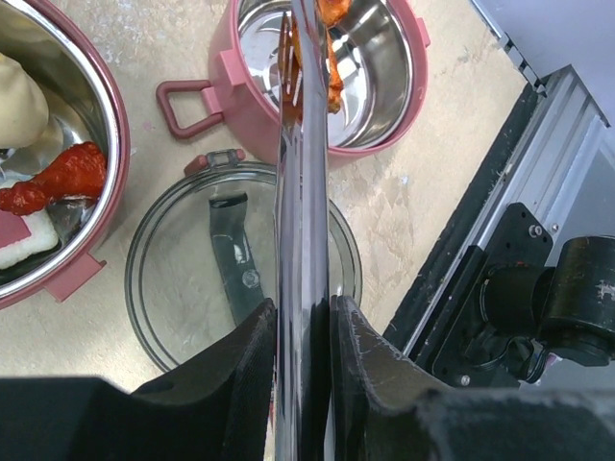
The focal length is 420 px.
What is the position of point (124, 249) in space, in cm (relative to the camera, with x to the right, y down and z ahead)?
(-11.6, 1.2, 27.1)

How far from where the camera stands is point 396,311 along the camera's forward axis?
355 mm

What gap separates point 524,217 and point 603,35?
0.220 meters

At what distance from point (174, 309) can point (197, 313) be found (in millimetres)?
15

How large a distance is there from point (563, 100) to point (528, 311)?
0.291 meters

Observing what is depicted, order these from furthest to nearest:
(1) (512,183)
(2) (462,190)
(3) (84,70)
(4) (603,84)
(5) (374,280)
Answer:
1. (4) (603,84)
2. (1) (512,183)
3. (2) (462,190)
4. (5) (374,280)
5. (3) (84,70)

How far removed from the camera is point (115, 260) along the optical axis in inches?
10.54

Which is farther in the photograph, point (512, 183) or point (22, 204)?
point (512, 183)

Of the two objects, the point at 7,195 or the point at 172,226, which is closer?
the point at 7,195

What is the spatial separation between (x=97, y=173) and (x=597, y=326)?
32.2 centimetres

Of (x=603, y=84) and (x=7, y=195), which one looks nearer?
(x=7, y=195)

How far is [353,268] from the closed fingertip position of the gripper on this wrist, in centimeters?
14.4

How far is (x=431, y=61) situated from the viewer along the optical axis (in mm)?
395

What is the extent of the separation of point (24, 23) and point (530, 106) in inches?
18.65

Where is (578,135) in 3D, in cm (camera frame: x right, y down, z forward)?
(32.6, -11.3, 47.6)

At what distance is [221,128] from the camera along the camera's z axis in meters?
0.301

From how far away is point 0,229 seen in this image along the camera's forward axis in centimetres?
21.8

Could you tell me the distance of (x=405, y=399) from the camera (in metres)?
0.064

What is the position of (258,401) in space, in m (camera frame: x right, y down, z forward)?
(-0.011, 0.039, 0.095)

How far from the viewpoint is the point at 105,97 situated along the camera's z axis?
0.190 metres

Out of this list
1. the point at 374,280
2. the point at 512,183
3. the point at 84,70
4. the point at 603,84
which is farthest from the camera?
the point at 603,84

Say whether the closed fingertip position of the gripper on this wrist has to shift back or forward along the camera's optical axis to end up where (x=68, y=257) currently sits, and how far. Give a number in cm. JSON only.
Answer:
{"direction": "forward", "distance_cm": 2.5}

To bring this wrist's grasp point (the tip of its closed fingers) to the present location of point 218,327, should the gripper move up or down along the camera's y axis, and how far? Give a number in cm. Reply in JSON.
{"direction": "down", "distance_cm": 4.3}

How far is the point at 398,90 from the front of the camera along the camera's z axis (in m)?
0.314

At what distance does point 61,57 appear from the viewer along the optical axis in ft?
0.634

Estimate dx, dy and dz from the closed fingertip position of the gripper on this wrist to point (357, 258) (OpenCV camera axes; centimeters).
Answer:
(3.5, -0.5, 14.4)

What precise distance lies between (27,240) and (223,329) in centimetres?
12.9
